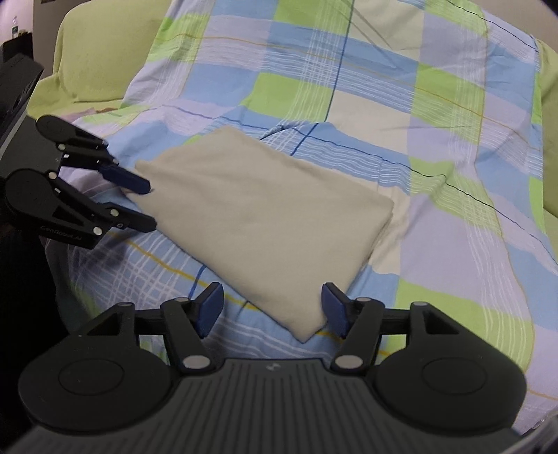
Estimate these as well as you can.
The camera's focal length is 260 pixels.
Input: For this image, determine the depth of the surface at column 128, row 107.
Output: Depth: 49.9 cm.
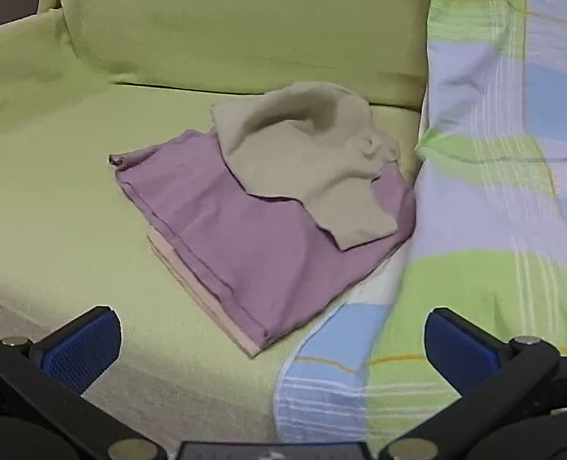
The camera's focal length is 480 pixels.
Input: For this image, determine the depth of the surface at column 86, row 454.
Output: Depth: 6.0 cm.
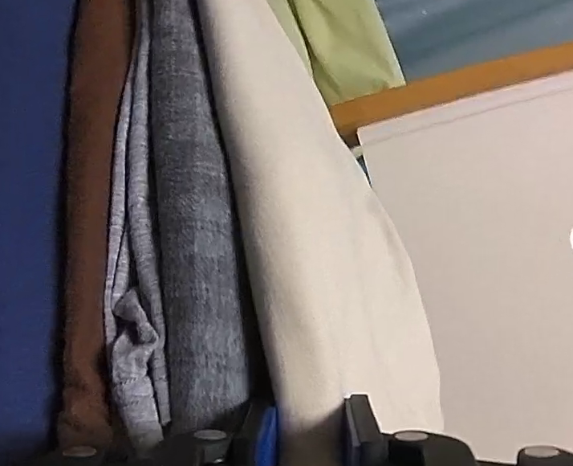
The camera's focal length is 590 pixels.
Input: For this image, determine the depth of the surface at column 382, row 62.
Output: Depth: 115.0 cm.
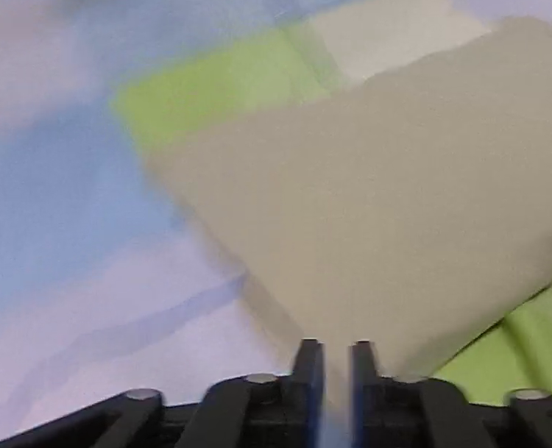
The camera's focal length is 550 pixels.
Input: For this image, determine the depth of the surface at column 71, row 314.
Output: Depth: 29.4 cm.
